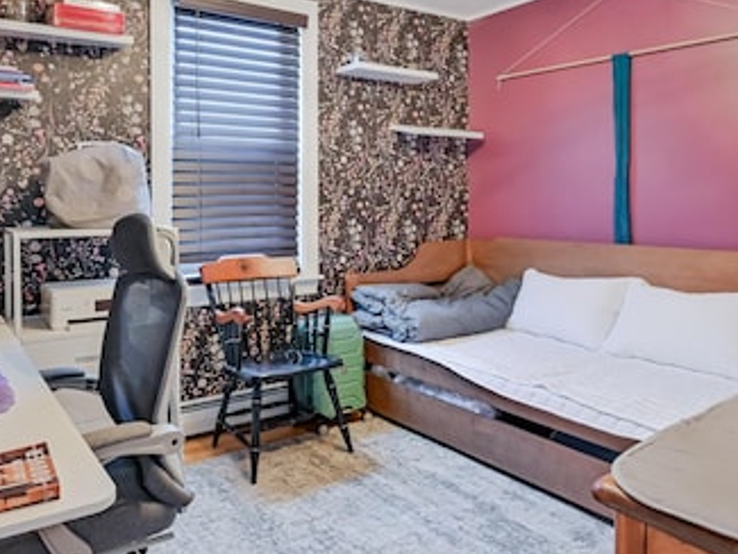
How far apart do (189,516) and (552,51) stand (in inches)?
121

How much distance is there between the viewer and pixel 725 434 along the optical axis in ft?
3.16

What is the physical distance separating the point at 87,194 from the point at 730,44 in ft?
9.60

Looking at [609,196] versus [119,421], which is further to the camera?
[609,196]

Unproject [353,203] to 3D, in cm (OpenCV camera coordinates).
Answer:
(-12, -45, 354)

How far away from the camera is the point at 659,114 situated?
10.5 feet

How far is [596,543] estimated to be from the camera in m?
2.34

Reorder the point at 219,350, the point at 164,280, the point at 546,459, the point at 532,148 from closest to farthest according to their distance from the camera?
1. the point at 164,280
2. the point at 546,459
3. the point at 219,350
4. the point at 532,148

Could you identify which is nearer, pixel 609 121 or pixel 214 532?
pixel 214 532

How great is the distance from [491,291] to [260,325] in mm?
1368

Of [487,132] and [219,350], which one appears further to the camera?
[487,132]

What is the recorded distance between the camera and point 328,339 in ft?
10.2

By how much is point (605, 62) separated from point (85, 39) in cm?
264

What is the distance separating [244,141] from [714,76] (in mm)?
2257

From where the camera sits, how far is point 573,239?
12.0 ft

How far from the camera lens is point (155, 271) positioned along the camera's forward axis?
1593 millimetres

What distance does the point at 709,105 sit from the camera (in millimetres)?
3044

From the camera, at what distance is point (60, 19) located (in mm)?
2210

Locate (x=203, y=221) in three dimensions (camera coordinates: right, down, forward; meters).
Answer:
(-0.87, -0.29, 2.98)

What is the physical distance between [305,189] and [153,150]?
35.6 inches

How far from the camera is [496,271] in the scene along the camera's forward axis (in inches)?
155

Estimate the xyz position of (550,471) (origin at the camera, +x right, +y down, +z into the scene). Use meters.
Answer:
(0.67, 0.74, 2.61)

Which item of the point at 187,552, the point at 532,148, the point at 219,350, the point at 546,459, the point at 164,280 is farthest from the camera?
the point at 532,148
